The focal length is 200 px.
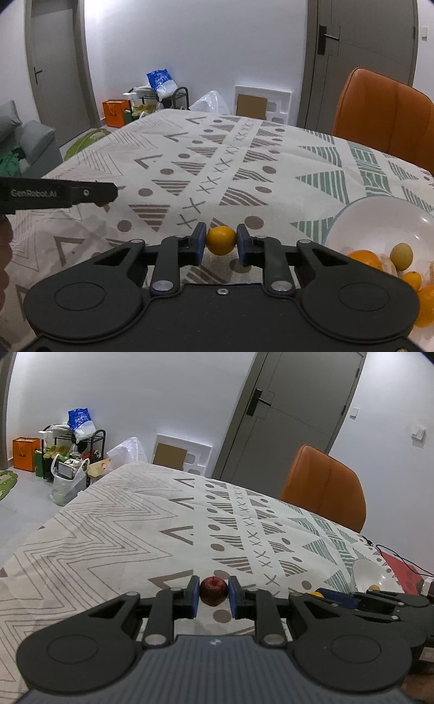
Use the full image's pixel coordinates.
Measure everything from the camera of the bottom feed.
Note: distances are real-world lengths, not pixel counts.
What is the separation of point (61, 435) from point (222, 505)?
179.6 centimetres

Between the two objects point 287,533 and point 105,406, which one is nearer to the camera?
point 287,533

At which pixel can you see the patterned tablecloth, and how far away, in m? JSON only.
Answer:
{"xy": [122, 528], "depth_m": 0.230}

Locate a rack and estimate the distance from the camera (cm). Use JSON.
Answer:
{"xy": [92, 445], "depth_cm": 126.4}

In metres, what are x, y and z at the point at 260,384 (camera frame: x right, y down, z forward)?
(0.343, -1.125, 1.196)

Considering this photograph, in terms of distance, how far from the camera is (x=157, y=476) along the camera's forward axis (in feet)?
1.233

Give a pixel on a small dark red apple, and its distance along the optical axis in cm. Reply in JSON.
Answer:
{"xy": [213, 590], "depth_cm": 12.9}

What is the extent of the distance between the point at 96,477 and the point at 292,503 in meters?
1.395

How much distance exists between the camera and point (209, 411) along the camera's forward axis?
4.390ft

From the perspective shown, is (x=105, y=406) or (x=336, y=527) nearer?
(x=336, y=527)

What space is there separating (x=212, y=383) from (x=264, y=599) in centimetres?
159.9

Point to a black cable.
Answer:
(398, 558)

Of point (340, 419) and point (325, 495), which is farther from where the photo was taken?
point (340, 419)

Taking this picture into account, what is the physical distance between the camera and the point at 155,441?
57.78 inches

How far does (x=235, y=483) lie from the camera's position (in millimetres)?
1691

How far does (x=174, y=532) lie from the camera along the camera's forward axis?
0.838 feet

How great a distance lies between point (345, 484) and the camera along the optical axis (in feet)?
2.354

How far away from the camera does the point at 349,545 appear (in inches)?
15.96

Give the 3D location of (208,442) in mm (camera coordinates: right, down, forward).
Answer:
(-53, -713, 1490)

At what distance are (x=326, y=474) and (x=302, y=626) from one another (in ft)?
2.639

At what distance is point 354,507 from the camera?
724mm
